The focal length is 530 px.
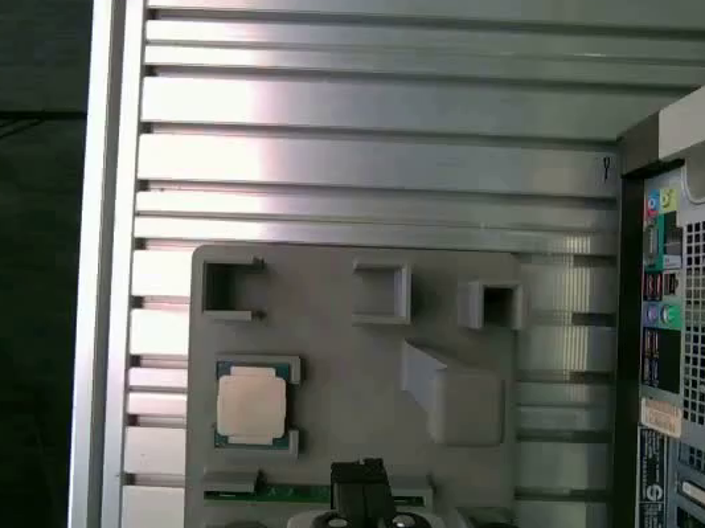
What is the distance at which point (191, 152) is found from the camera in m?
0.357

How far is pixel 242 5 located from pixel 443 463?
340 millimetres

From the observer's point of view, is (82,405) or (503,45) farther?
(503,45)

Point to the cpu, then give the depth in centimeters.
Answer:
[253,402], 32.7 centimeters

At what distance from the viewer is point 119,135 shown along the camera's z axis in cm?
36.1

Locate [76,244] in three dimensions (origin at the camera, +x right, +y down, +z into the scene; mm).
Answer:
(-645, -46, 1193)

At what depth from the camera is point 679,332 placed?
1.014 ft

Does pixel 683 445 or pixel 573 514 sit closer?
pixel 683 445

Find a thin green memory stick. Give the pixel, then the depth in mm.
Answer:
(306, 494), 330 mm

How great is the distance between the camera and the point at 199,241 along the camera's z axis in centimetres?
35.6

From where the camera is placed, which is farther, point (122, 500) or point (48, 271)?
point (48, 271)

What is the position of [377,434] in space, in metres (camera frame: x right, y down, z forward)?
(0.016, 0.113, 0.344)

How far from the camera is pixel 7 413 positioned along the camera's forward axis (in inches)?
45.30

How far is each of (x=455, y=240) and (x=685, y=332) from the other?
144 mm

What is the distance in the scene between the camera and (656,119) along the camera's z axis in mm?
316

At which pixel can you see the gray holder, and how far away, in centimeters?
(344, 355), 34.6 centimeters

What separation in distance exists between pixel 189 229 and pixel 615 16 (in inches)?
12.97

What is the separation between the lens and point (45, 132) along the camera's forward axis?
3.961 ft

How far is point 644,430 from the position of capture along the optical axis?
340 mm

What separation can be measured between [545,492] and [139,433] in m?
0.278
